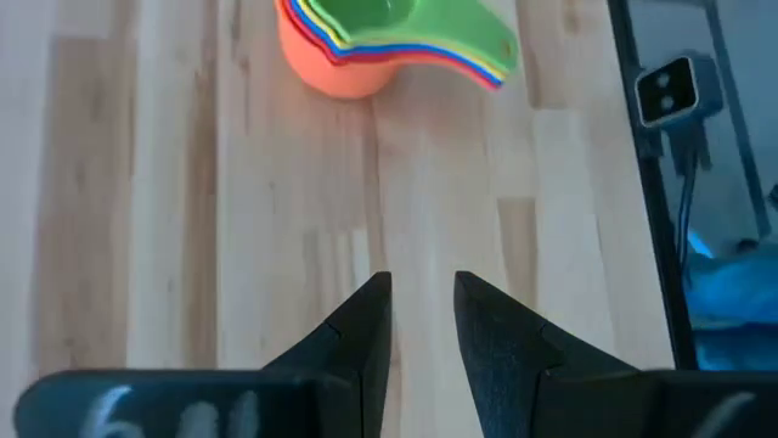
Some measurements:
Query: How far do I need to slide sideways to line up with the green measuring cup at (455, 24), in millimetres?
Result: About 24 mm to the right, I think.
Query: As seen by the hand camera, should the hand move up or down to line up on the green measuring cup at (455, 24)?
Result: Up.
Query: The green measuring cup at (455, 24): still ahead of the fingertips after they advance 80 mm in the direction they face? Answer yes or no.
Result: yes
